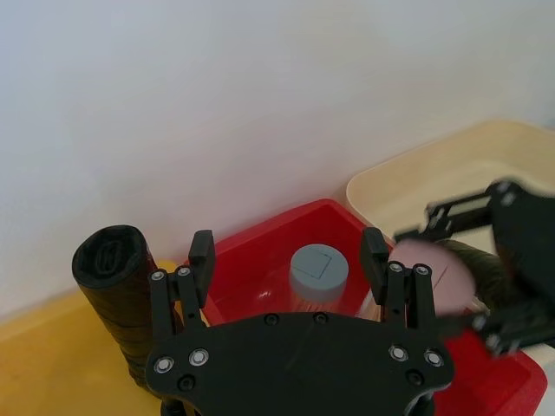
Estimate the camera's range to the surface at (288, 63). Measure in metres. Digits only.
0.285
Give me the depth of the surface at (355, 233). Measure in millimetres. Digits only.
356
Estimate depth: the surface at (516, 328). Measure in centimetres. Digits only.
15.3
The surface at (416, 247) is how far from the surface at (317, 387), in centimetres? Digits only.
13.7
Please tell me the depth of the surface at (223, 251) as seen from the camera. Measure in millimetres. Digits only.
327
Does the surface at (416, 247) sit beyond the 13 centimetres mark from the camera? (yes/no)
Yes
